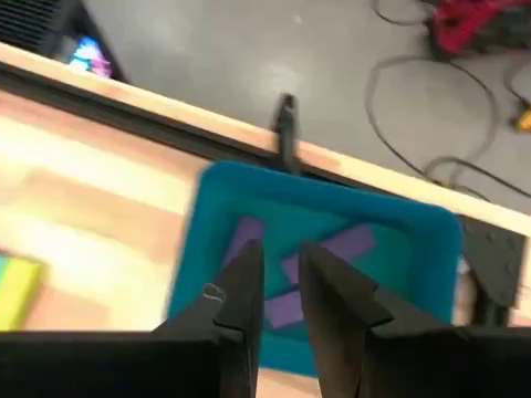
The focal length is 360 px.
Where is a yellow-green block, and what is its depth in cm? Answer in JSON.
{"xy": [16, 287], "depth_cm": 27.3}
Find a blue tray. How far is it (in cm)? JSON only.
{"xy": [305, 208], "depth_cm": 30.6}
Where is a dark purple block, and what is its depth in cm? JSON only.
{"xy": [283, 307], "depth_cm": 27.7}
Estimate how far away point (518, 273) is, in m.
0.286
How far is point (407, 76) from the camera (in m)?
1.278
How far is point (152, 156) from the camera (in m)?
0.312
